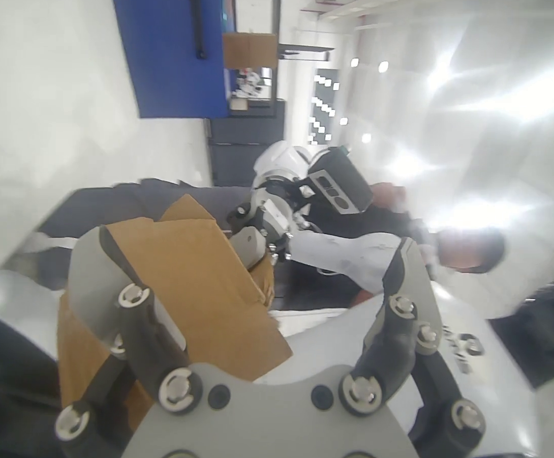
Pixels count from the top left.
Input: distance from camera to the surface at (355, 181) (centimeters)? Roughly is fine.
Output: approximately 24 centimeters
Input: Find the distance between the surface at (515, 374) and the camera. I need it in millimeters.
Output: approximately 337 millimeters
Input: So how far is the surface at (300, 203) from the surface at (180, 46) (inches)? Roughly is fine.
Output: approximately 20 inches
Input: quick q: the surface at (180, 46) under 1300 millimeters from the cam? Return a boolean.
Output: true
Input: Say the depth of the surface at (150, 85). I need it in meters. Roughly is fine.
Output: approximately 0.56 meters
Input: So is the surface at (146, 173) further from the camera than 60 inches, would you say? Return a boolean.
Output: true
